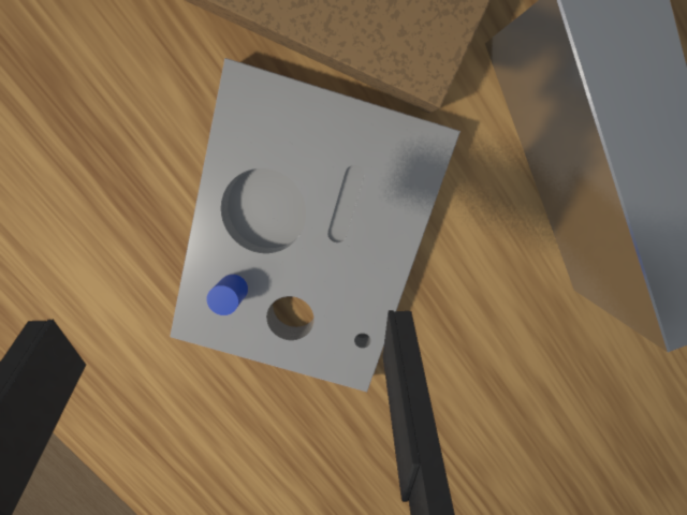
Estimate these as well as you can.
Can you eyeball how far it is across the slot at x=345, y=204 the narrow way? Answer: 12 millimeters.
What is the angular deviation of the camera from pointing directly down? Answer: 15°.
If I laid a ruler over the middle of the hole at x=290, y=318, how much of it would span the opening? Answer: 32 millimeters.
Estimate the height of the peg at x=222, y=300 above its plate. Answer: 23 millimeters.
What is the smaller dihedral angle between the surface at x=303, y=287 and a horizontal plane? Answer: 0°.
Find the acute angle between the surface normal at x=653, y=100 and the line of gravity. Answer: 0°.
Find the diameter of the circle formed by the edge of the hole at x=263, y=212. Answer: 53 millimeters.
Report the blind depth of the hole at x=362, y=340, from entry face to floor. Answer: 15 millimeters.
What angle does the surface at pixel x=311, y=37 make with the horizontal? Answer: 0°.
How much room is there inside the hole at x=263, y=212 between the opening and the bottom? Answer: 15 millimeters.
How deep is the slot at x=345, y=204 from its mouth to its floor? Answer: 3 millimeters.
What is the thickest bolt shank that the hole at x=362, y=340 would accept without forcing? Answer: 11 millimeters.
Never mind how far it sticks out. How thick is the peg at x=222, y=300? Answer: 19 millimeters.
